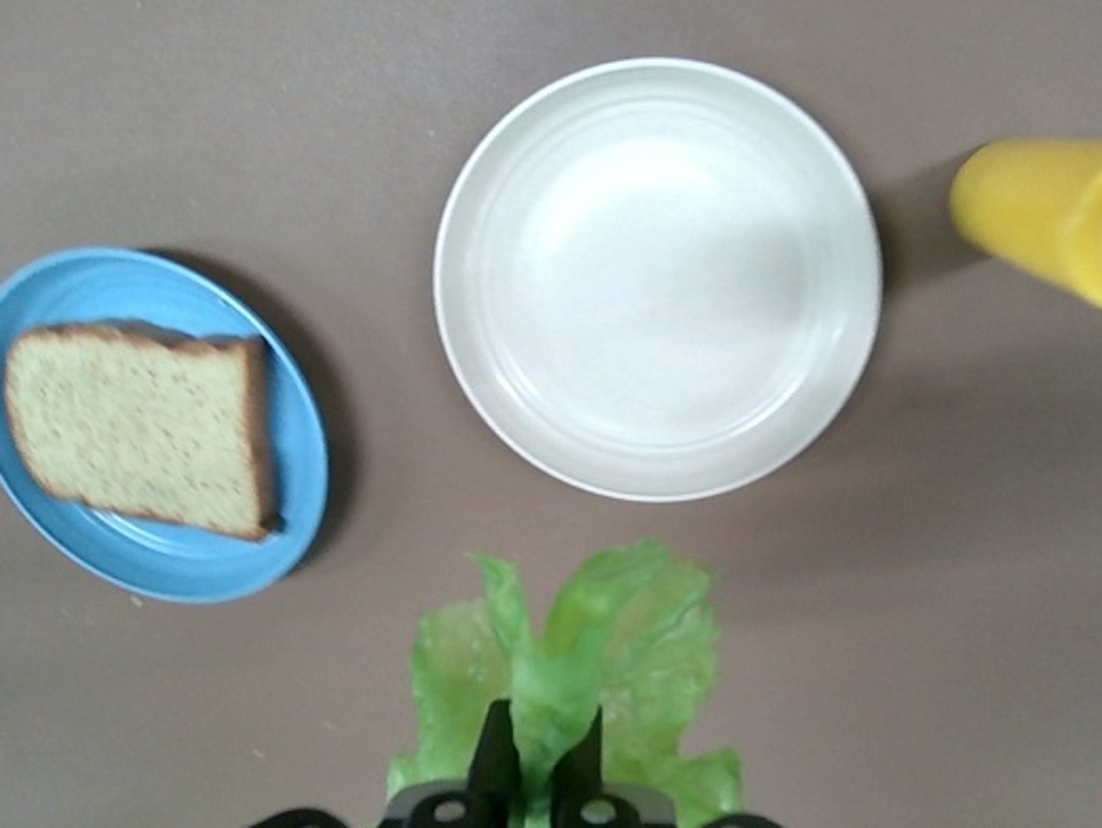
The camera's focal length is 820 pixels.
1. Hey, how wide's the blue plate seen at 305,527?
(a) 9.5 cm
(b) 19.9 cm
b
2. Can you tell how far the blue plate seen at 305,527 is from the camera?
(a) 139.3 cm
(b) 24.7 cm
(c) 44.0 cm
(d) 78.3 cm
c
